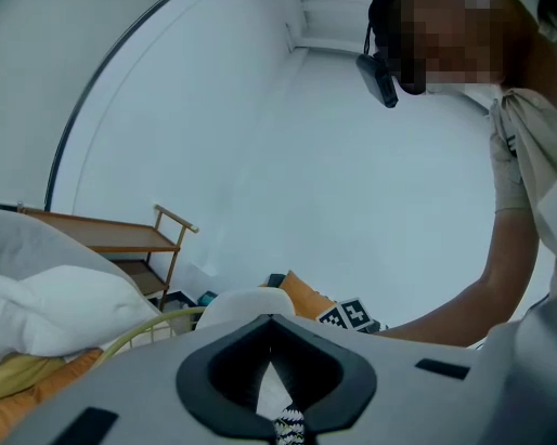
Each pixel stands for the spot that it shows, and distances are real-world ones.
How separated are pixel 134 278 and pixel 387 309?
152.7 centimetres

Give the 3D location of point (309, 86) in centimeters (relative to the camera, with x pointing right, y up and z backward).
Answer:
(29.3, 124.0, -123.6)

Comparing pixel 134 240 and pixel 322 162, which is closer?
pixel 134 240

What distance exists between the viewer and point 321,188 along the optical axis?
1.13 metres

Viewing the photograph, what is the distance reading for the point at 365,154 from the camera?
1.07m

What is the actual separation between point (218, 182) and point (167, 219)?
1.576 feet

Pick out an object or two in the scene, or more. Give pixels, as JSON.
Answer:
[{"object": "white pillow", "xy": [20, 301]}]

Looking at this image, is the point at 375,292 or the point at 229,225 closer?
the point at 375,292

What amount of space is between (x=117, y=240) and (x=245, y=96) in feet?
4.17

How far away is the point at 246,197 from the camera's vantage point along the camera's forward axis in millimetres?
1261

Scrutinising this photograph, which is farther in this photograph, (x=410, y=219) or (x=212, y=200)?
(x=212, y=200)

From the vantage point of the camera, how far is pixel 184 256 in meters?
1.15

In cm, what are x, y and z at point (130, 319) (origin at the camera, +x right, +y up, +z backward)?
(-30.1, -19.8, -22.5)

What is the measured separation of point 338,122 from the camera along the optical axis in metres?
1.14

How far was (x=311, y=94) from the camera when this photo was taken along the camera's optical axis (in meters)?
1.22

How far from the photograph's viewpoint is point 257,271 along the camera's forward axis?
46.38 inches

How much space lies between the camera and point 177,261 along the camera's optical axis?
109.4 centimetres

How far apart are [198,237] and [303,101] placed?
4.806 ft
